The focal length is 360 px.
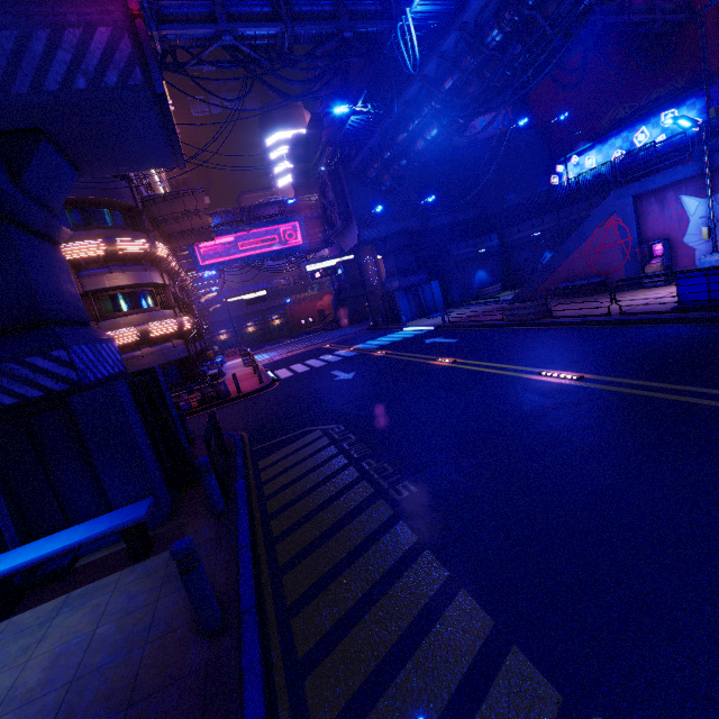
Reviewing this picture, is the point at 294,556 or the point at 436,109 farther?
the point at 436,109

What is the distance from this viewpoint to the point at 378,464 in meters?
7.02

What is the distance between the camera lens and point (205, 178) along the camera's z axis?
72.6 metres

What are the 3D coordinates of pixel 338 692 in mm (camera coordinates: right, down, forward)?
(-179, 2876, 3104)

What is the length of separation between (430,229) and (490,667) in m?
33.0

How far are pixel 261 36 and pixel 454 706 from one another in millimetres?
20395

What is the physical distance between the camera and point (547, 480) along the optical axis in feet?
16.9

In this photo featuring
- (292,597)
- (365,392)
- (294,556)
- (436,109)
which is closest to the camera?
(292,597)

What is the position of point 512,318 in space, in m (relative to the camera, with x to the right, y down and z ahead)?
(7.23, -1.93, 16.95)

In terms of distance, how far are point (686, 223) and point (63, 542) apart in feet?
72.5

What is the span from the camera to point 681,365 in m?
7.72

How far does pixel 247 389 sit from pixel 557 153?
1358 inches

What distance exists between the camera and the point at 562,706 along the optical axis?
8.54 ft

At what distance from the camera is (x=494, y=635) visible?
322cm

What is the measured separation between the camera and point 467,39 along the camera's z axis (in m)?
14.6

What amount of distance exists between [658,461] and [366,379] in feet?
33.7

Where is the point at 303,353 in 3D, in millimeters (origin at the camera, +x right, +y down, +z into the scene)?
(-4619, -513, 29859)

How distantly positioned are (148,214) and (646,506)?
2974 cm

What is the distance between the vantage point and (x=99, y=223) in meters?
19.8

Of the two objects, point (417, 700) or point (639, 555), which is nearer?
point (417, 700)

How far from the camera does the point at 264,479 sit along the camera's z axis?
7.77 metres

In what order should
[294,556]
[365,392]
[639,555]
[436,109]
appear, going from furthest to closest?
[436,109] → [365,392] → [294,556] → [639,555]

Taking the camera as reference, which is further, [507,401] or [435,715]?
[507,401]
